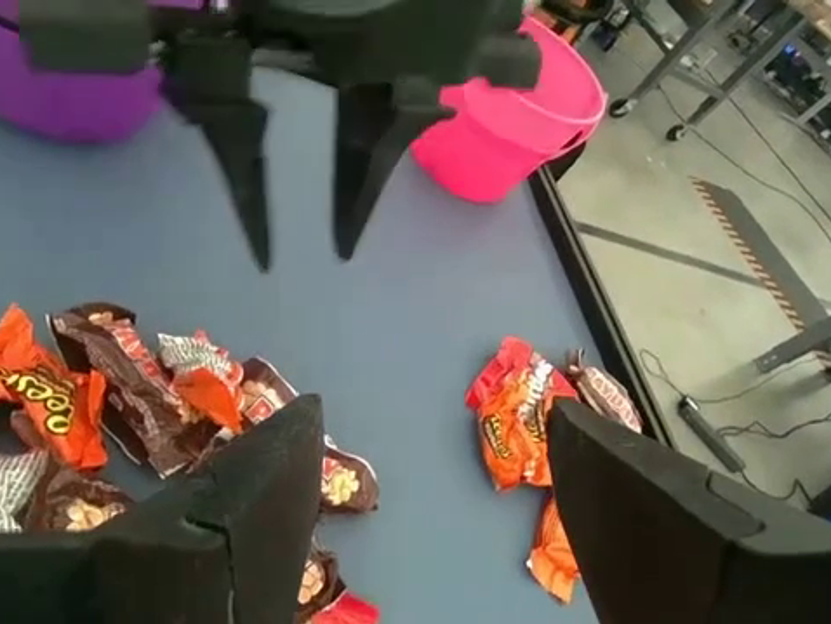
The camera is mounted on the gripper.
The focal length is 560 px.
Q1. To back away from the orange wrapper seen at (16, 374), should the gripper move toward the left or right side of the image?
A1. right

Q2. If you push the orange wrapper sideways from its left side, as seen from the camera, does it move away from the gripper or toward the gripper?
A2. toward the gripper

